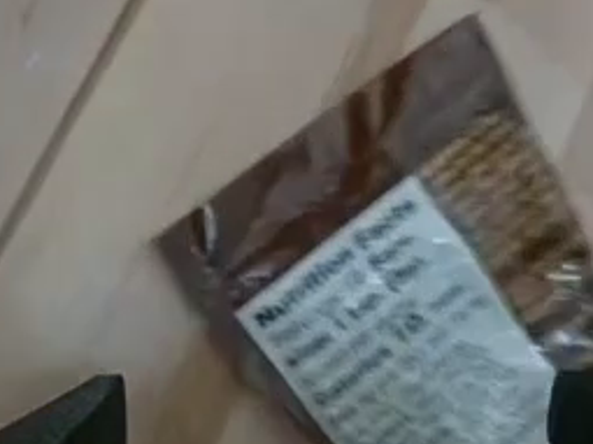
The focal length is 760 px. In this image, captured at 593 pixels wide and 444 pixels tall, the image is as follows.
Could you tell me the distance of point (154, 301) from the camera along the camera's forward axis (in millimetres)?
115

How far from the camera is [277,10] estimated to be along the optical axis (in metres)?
0.127

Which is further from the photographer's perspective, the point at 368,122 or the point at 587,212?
the point at 587,212

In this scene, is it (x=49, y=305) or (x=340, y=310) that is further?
(x=340, y=310)

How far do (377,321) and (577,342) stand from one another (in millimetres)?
41

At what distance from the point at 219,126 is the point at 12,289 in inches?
1.60

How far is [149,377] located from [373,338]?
0.040m

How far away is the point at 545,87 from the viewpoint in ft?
0.512

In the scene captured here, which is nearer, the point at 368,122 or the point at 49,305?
the point at 49,305

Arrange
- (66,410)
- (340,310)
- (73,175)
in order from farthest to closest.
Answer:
(340,310), (73,175), (66,410)

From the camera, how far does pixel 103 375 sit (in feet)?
0.341

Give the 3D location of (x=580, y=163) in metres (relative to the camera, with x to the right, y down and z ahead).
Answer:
(0.059, -0.012, 0.161)

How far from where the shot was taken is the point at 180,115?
0.118 m

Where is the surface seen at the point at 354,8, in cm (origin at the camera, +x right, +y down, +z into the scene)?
(1.0, -3.7, 13.4)

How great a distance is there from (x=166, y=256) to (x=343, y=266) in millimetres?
31

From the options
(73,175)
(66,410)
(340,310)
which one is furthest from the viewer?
(340,310)

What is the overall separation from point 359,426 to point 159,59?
0.070 metres

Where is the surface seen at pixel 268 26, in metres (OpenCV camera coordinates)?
(-0.005, -0.032, 0.126)

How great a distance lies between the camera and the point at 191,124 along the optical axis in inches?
4.68

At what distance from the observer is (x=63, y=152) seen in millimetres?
109

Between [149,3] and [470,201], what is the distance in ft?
0.214

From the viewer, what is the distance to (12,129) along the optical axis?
4.16 inches

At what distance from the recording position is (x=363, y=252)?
131 millimetres
